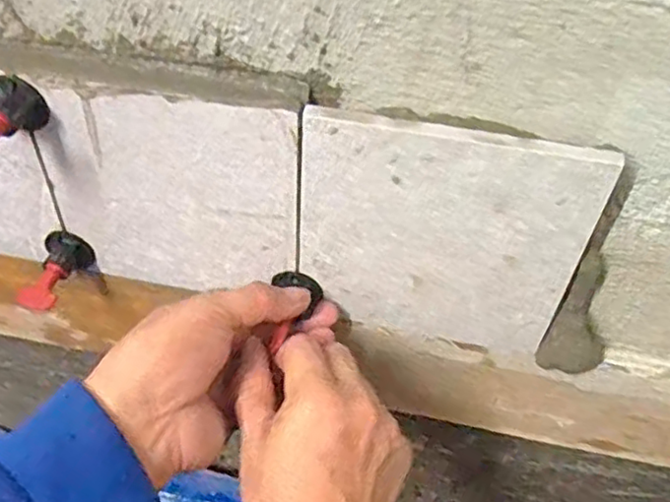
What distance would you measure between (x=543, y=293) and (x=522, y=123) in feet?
0.341

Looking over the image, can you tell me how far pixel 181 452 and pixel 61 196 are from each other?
0.179 m

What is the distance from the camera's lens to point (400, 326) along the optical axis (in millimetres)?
412

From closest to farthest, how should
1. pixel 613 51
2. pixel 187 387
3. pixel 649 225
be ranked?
pixel 613 51 → pixel 187 387 → pixel 649 225

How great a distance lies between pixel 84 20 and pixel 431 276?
0.228 m

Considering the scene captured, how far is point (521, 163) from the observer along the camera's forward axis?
309mm

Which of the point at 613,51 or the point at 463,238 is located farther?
the point at 463,238

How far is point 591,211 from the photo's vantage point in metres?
0.318

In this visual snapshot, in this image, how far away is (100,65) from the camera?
0.335 m

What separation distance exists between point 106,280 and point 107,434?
17.3 centimetres

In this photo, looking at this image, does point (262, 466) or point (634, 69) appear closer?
point (634, 69)

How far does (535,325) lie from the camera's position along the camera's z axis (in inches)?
15.20

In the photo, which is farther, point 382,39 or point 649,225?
point 649,225

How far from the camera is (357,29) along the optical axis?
0.296 m

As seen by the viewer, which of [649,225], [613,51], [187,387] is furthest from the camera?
[649,225]

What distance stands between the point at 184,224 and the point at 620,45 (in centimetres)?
24.4

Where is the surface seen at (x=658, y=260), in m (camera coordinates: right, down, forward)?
(0.177, 0.005, 0.362)

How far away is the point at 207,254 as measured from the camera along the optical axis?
0.398m

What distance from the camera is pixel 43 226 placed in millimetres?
409

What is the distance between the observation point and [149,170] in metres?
0.361

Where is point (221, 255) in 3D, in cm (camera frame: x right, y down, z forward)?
(-7.0, 0.3, 39.7)

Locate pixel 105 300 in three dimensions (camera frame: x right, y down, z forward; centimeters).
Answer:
(-16.4, 3.6, 46.0)

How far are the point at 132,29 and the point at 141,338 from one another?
0.152 m
